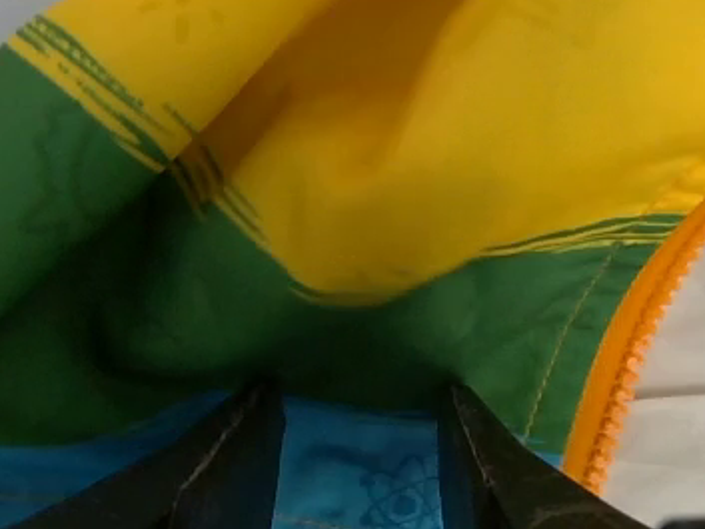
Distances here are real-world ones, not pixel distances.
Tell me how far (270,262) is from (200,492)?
0.04 meters

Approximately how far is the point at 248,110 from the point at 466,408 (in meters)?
0.06

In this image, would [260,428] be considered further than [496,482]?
Yes

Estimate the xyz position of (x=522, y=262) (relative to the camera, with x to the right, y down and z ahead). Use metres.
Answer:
(0.028, 0.000, 0.127)

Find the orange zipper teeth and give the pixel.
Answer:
[642, 348]

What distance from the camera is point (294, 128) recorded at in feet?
0.37

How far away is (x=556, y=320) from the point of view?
134 millimetres

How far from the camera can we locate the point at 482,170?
103 mm

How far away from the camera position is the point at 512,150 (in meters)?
0.10

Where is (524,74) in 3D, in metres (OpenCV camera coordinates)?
(0.021, -0.023, 0.098)

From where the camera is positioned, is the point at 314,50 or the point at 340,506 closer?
the point at 314,50

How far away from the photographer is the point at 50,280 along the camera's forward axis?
0.12 metres

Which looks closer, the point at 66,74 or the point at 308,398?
the point at 66,74

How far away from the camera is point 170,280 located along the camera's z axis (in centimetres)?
12.4

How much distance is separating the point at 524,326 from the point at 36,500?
0.290ft

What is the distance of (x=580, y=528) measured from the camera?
7.7 cm

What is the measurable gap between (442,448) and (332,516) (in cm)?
2.7

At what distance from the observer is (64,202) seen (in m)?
0.10
